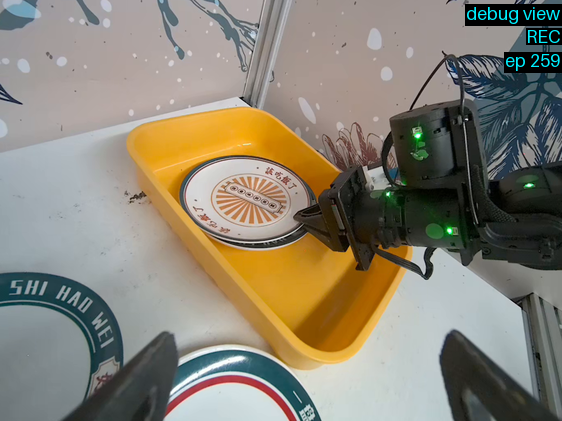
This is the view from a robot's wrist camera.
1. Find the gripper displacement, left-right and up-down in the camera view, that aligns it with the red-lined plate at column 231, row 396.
Slide 2.6 in to the left and 7.1 in down.
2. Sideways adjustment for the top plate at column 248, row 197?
Estimate: 3.2 in to the left.
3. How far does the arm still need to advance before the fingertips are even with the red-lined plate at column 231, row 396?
It's 3.2 in.
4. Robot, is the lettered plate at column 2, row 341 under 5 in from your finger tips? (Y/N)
N
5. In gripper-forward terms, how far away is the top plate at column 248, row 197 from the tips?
Still 11.5 in.
